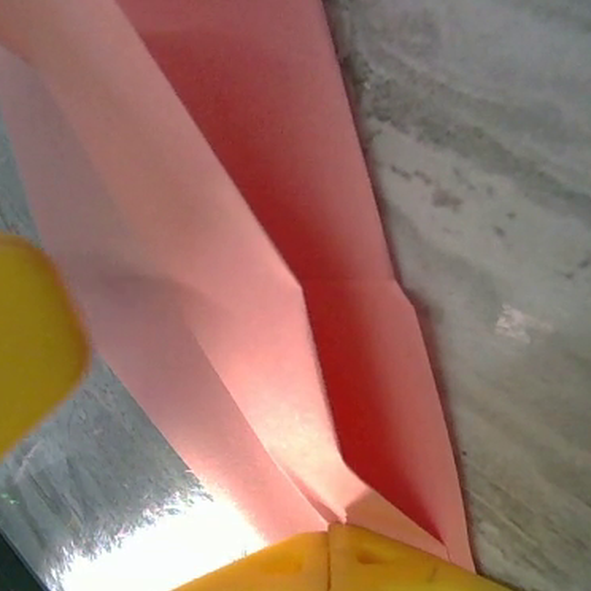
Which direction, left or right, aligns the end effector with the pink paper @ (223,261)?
left
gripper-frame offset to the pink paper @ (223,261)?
1.5 cm to the left, 4.2 cm up, 1.6 cm forward
